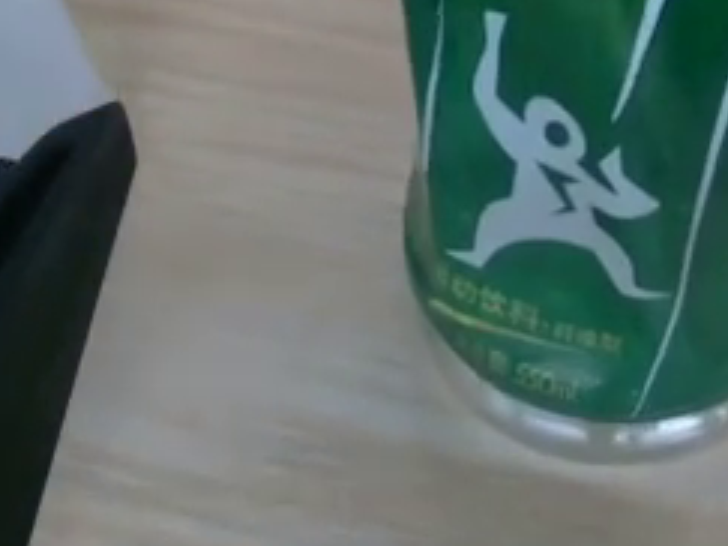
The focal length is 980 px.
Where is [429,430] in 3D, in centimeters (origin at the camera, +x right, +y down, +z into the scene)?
(1.2, 2.8, 17.8)

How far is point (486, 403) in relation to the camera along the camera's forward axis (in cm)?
17.9

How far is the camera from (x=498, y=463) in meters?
0.172

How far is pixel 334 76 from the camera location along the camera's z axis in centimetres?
23.1

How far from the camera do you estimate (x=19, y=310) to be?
0.092 m

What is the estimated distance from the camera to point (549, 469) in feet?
0.559

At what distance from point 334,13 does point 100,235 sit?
0.146m

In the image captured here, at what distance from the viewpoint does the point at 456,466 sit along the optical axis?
6.81 inches

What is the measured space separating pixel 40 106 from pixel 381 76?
3.03 inches

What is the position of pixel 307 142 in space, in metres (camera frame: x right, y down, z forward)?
(-0.012, -0.030, 0.220)

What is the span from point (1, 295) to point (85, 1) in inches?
7.36

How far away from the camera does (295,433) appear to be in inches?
7.13

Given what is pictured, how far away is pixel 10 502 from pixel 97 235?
0.033 meters

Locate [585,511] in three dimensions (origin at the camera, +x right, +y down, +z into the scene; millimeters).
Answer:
(37, 40, 165)

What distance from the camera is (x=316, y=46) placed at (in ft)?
0.780

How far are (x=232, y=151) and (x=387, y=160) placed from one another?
36 millimetres

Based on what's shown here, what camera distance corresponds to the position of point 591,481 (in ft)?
0.552
